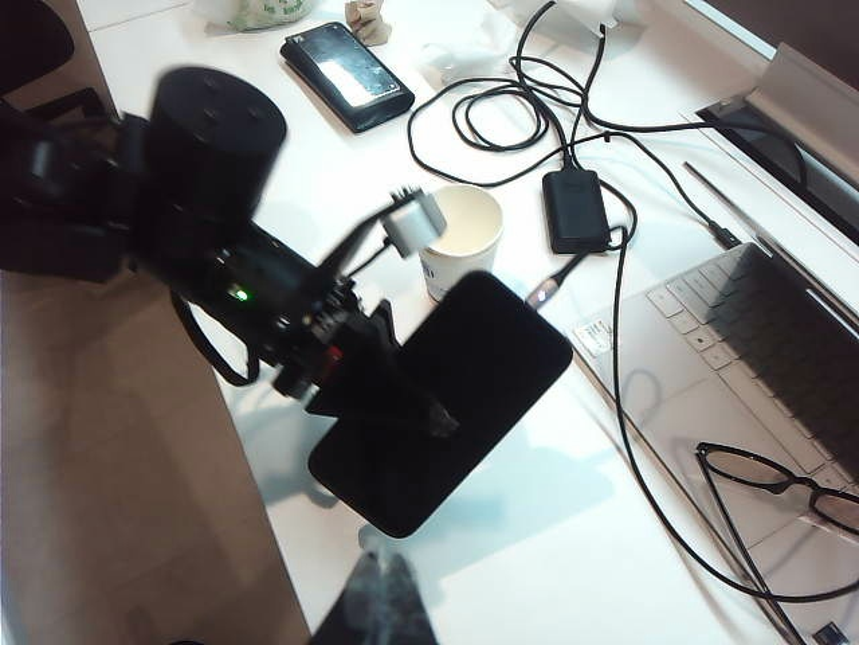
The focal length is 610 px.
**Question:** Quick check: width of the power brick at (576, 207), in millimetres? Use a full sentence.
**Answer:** The real-world width of the power brick at (576, 207) is close to 54 mm.

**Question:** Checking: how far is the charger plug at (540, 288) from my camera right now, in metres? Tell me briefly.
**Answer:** The depth of the charger plug at (540, 288) is 0.510 m.

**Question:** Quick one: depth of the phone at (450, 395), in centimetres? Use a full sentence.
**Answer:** The distance from the camera to the phone at (450, 395) is 37.1 cm.

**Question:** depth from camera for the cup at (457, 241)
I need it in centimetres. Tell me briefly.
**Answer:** The depth of the cup at (457, 241) is 47.8 cm.

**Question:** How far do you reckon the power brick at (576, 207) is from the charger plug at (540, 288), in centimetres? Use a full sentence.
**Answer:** The power brick at (576, 207) and the charger plug at (540, 288) sit about 11.0 cm from each other.

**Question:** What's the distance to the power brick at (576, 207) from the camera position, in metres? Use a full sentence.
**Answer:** Along the camera's viewing axis, the power brick at (576, 207) is 0.573 m out.

